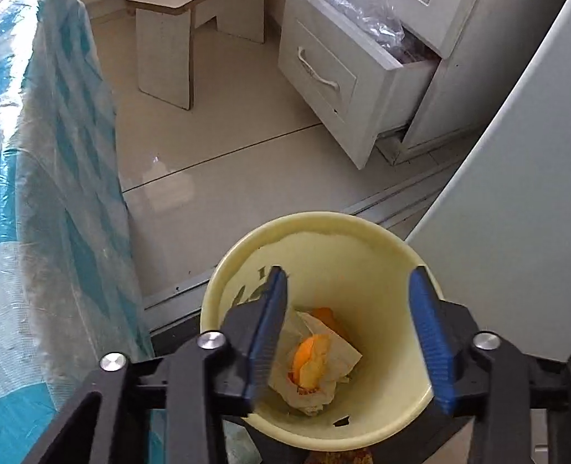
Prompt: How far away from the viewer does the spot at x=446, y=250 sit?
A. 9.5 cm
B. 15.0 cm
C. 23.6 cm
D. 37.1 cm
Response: D.

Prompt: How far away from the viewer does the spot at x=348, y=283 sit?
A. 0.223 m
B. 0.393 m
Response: B.

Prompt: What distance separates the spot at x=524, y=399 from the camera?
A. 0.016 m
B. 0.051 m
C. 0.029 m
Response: B.

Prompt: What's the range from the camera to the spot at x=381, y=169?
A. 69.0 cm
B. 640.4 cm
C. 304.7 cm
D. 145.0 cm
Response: A.

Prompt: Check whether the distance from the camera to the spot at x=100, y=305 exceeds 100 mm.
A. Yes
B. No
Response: A.

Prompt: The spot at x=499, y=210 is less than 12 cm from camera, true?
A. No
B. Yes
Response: A.

